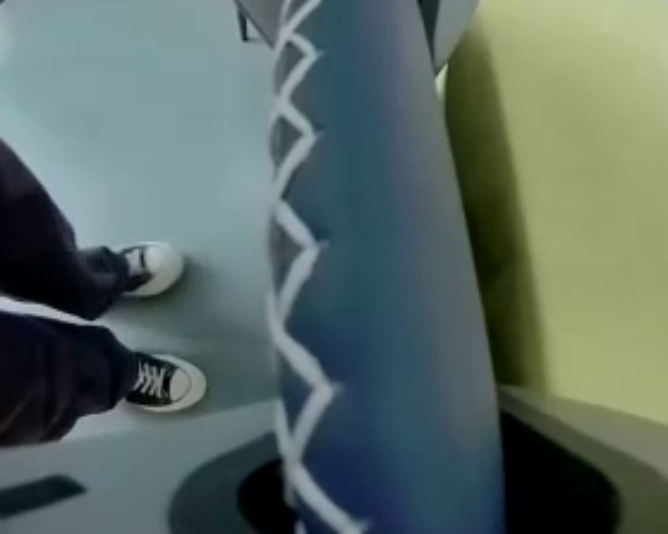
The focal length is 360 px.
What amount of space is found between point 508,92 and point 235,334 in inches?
32.09

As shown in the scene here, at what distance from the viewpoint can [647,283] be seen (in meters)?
0.148

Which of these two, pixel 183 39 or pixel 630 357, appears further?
pixel 183 39

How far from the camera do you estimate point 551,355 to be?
13.5 centimetres

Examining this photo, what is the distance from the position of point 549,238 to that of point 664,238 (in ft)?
0.303

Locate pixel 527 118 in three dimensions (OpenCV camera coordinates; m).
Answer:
(0.103, -0.080, 0.166)

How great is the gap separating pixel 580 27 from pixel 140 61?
126.9 centimetres

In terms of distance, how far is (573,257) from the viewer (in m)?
0.148

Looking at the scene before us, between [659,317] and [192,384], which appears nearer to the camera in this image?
[659,317]

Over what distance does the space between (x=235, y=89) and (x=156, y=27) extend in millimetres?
424

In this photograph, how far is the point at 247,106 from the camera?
102.7 cm

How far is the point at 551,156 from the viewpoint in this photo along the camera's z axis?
161 mm

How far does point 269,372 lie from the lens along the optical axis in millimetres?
858

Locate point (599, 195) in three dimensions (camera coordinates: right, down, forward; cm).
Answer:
(14.2, -3.6, 15.8)

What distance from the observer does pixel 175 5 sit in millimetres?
1111

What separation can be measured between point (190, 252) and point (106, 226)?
243 millimetres

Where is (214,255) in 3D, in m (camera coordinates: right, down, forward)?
(-0.294, -0.025, 0.918)

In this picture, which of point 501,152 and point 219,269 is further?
point 219,269

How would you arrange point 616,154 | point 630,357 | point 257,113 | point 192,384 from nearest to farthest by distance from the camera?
1. point 630,357
2. point 616,154
3. point 192,384
4. point 257,113

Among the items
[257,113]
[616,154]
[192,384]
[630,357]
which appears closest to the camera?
[630,357]

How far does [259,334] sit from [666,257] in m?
0.831

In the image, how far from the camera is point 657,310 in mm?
145

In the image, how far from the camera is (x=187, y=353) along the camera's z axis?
2.818 feet
